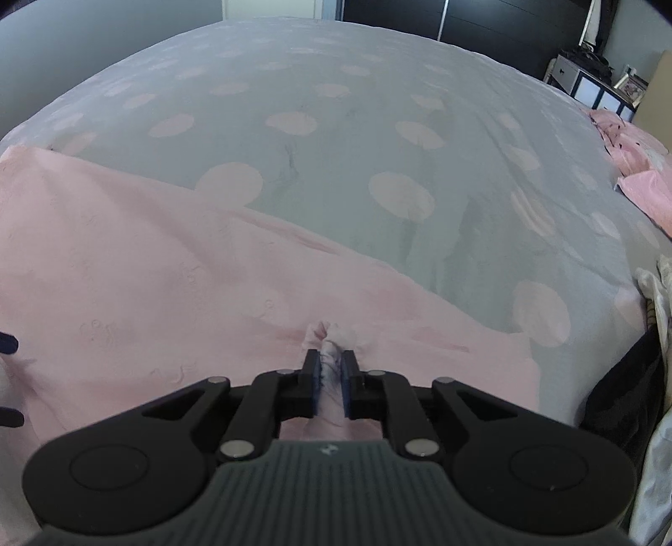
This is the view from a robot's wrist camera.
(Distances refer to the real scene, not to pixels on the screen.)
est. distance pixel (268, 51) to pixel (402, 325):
748 mm
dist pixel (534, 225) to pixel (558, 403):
208 mm
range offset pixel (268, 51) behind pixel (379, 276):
386 mm
